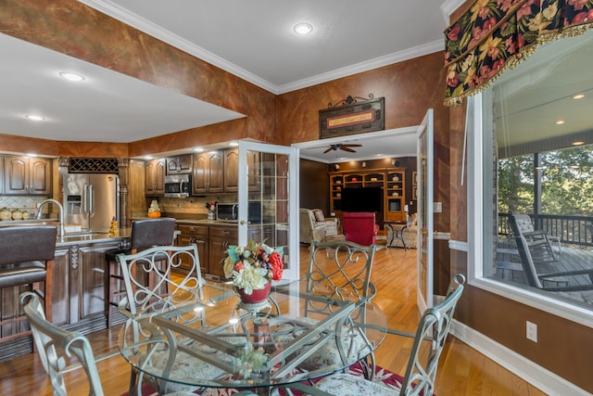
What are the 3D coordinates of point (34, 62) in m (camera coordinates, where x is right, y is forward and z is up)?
(-2.21, 2.54, 1.14)

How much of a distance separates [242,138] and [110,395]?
313 centimetres

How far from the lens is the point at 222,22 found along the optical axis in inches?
111

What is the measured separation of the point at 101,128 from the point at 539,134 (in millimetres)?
5816

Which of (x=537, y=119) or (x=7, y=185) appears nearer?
(x=537, y=119)

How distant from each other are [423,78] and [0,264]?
4174 mm

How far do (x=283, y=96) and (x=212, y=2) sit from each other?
208cm

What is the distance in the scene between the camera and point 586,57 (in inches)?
78.0

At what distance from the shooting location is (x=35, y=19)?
2.22 m

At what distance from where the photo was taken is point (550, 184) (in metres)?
2.24

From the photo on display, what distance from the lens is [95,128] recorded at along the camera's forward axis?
16.4 ft

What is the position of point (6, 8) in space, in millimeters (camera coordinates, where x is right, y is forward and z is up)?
(-2022, 2100, 1320)

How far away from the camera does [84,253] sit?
9.66 ft

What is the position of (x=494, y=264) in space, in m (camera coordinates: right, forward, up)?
(1.69, 2.57, -0.57)

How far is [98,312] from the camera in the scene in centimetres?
299

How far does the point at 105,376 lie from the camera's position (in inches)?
85.4

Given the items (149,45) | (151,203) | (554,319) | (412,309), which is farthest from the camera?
(151,203)

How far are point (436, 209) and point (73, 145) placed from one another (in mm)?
6807

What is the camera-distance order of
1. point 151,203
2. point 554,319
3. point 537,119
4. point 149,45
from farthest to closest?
point 151,203, point 149,45, point 537,119, point 554,319

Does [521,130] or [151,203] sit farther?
[151,203]

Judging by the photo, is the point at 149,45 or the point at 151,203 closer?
the point at 149,45

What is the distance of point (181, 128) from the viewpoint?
5000mm

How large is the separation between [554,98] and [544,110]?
0.11 m
